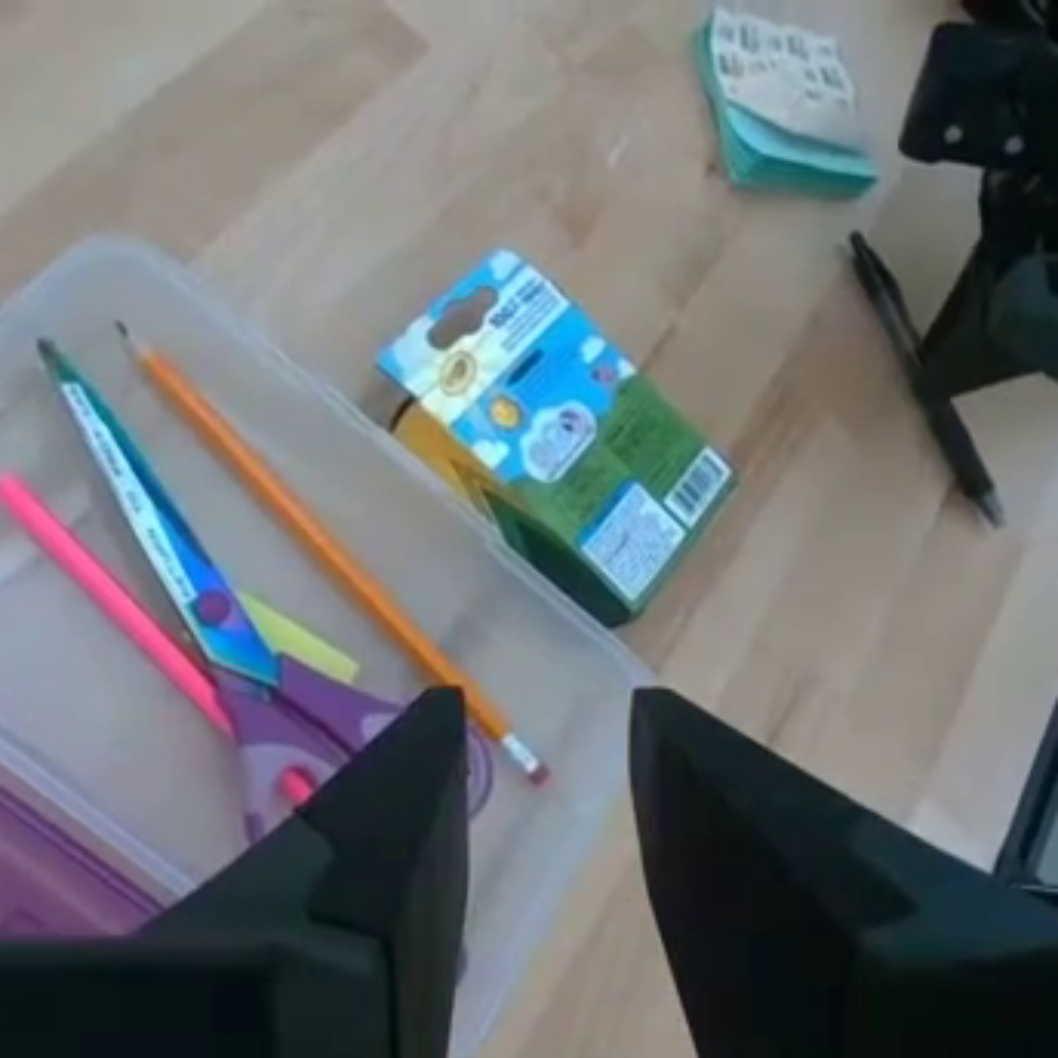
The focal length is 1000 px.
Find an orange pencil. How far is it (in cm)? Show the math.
Position in the image: (164, 373)
Edges: (118, 328), (543, 777)
Apparent span = √((543 − 118)² + (777 − 328)²) = 618 px
Actual span ≈ 18.8 cm
Distance from the camera = focal length × actual span ÷ apparent span = 1000 × 18.8 ÷ 618 = 30.4 cm
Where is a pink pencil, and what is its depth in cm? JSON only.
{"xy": [13, 493], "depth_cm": 27.5}
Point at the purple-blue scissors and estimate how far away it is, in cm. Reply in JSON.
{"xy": [309, 721], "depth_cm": 27.5}
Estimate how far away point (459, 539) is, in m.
0.303
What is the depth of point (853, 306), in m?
0.433
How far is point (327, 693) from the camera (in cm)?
28.0
